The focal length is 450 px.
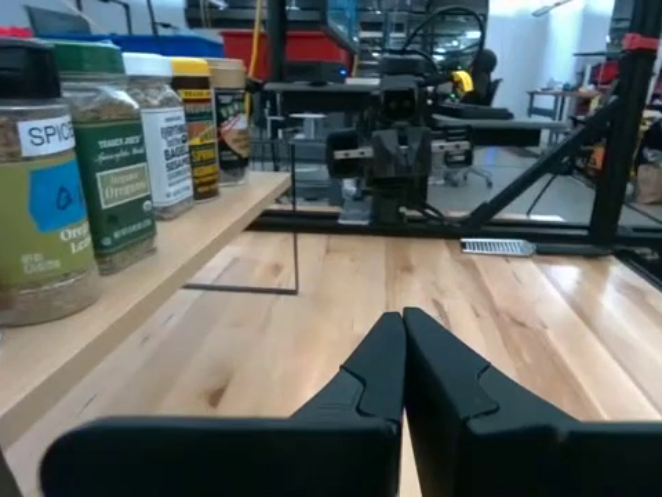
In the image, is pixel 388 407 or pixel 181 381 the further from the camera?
pixel 181 381

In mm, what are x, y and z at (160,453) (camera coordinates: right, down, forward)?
(-13, 16, 36)

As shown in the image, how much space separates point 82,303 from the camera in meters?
0.20

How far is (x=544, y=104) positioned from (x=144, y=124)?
16.352 feet

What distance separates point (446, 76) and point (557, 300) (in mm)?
337

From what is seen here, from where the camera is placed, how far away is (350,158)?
23.08 inches

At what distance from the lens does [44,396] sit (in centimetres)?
15.6

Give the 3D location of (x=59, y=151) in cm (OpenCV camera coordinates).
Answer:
(-10.4, -3.7, 17.9)

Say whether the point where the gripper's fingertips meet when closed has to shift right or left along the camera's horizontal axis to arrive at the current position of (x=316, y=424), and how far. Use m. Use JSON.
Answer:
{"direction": "left", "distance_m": 0.020}

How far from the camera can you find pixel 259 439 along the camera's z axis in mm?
35

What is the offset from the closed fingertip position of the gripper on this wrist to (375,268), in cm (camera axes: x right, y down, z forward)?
(4.6, 0.8, 52.3)

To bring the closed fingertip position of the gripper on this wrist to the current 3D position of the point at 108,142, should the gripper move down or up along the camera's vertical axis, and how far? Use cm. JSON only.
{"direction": "up", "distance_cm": 7.0}

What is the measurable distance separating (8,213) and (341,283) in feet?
1.42

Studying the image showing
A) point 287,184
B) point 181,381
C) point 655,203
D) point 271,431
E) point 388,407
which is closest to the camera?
point 271,431

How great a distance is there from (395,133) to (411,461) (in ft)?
1.25

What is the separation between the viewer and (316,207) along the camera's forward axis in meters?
0.88

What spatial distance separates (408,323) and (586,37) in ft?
17.47

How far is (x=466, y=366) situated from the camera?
7.1 cm

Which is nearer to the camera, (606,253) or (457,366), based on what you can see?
(457,366)

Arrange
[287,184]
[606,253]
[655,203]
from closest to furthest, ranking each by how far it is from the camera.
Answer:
1. [287,184]
2. [606,253]
3. [655,203]

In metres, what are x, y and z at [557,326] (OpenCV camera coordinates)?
(0.250, 0.086, 0.472)

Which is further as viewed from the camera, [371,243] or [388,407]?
[371,243]

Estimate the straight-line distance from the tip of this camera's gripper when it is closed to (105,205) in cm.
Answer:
17.5

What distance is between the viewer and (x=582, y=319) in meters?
0.49

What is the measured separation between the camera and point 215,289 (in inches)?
22.28

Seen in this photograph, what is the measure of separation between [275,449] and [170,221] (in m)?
0.31

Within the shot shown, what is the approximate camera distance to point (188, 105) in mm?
343
